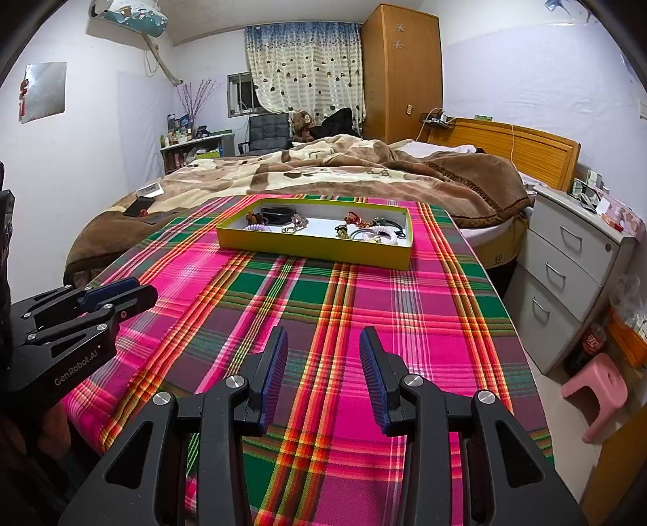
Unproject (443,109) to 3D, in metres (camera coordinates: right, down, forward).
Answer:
(1.090, -1.449, 1.687)

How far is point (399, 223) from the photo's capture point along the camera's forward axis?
0.415 meters

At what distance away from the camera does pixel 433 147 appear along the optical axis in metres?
1.481

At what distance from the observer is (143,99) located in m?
1.495

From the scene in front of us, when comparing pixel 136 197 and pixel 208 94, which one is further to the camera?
pixel 208 94

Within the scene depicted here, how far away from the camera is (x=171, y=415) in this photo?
0.056 metres

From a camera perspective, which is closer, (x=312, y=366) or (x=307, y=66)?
(x=312, y=366)

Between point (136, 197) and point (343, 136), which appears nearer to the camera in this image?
point (136, 197)

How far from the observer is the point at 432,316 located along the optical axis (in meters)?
0.233

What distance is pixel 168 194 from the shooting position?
849mm

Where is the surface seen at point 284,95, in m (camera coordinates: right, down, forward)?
(-0.407, -1.942, 2.229)

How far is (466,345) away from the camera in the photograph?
0.197 meters

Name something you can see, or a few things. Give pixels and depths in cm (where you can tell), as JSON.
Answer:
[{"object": "pink stool", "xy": [595, 389]}, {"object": "shallow yellow box", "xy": [311, 249], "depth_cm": 32.3}, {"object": "plaid tablecloth", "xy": [364, 308], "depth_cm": 24.9}]

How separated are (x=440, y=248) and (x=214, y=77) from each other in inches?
121.33

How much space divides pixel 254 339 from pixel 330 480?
0.457 ft

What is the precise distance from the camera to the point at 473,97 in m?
1.259

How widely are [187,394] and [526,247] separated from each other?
1.042 meters

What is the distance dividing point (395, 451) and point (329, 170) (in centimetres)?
117.3
